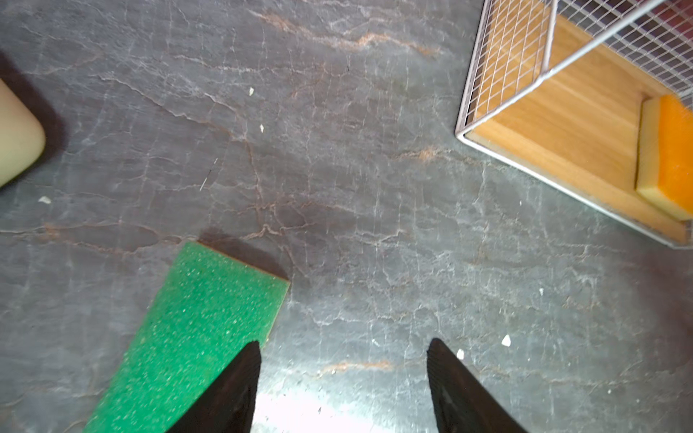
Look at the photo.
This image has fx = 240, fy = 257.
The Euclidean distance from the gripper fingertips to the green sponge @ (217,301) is 9.2 cm.
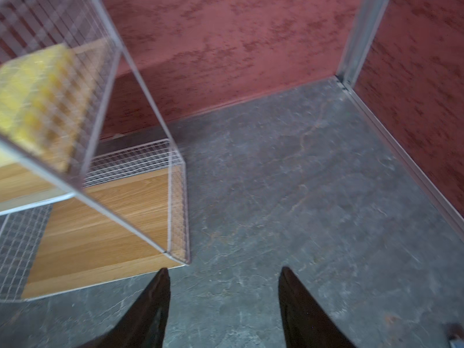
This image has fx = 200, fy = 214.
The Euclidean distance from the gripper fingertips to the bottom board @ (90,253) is 36.1 cm.
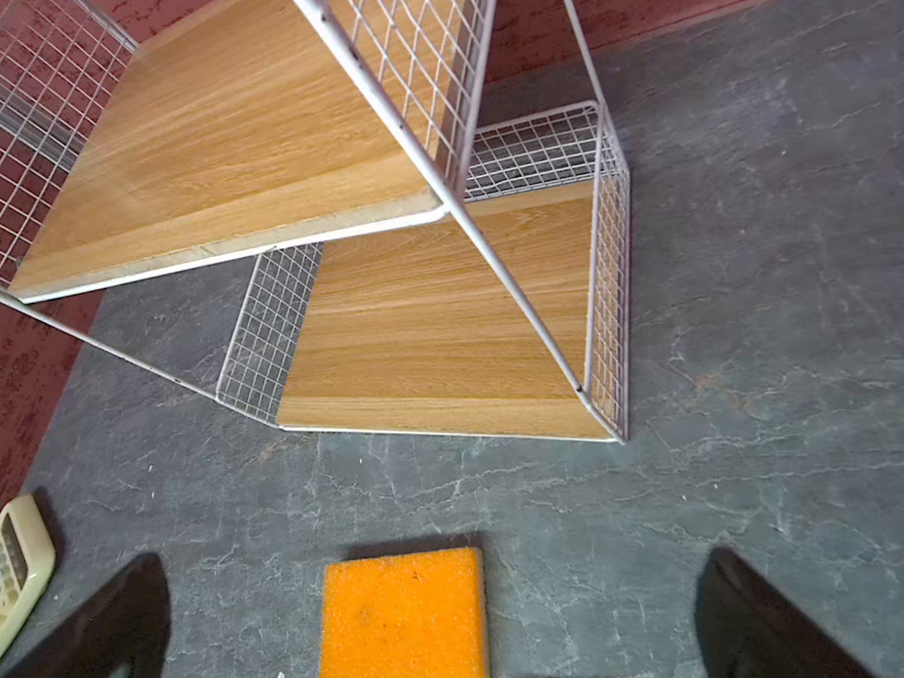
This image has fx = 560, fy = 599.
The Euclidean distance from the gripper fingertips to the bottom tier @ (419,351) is 35.5 cm.
